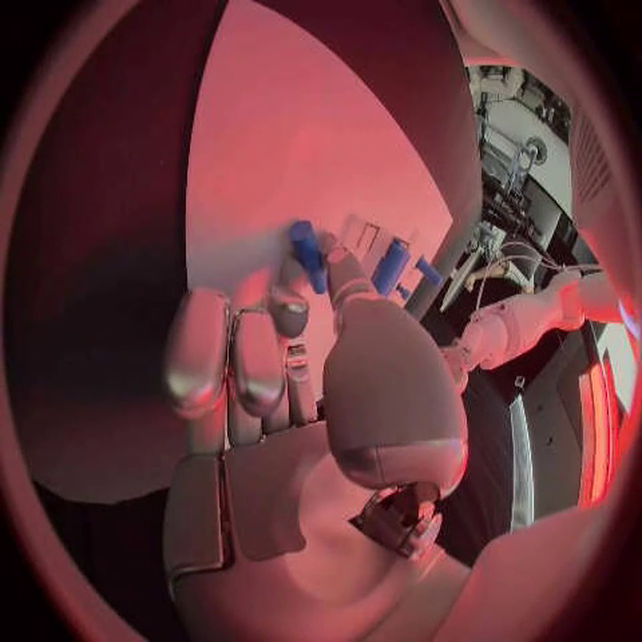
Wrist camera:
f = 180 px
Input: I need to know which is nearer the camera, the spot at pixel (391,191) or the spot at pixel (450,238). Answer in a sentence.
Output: From the camera's viewpoint, the closer of the spot at pixel (391,191) and the spot at pixel (450,238) is the spot at pixel (391,191).
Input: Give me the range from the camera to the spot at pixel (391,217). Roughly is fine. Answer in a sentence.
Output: The distance between the lens and the spot at pixel (391,217) is 0.15 m.
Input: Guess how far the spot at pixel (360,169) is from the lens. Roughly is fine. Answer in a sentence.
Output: The image puts the spot at pixel (360,169) at a depth of 0.11 m.
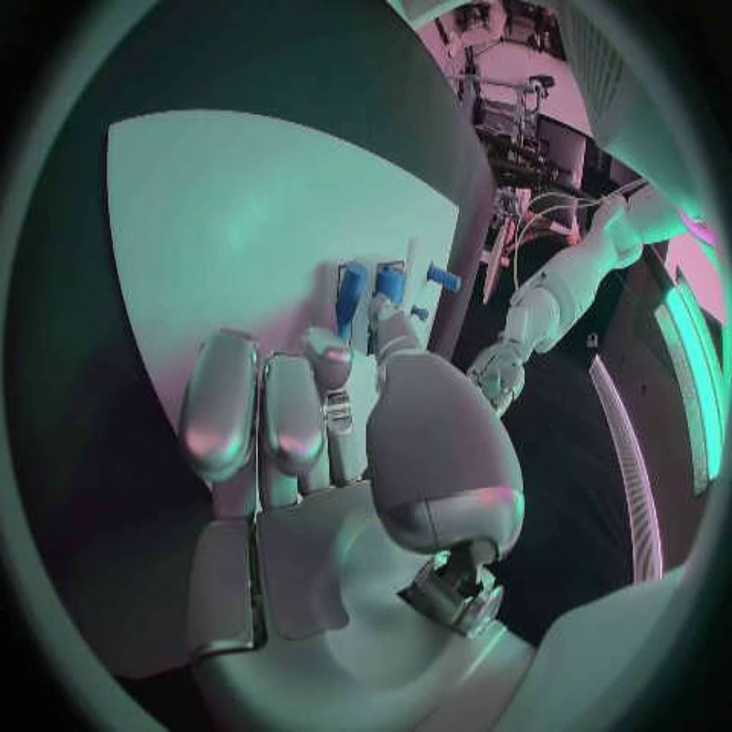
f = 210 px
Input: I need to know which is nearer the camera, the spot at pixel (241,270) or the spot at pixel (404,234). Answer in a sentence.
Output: From the camera's viewpoint, the closer of the spot at pixel (241,270) and the spot at pixel (404,234) is the spot at pixel (241,270).
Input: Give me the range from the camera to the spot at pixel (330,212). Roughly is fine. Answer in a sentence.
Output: The distance between the lens and the spot at pixel (330,212) is 0.12 m.
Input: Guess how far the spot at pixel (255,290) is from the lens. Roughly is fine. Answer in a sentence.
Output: The image puts the spot at pixel (255,290) at a depth of 0.10 m.
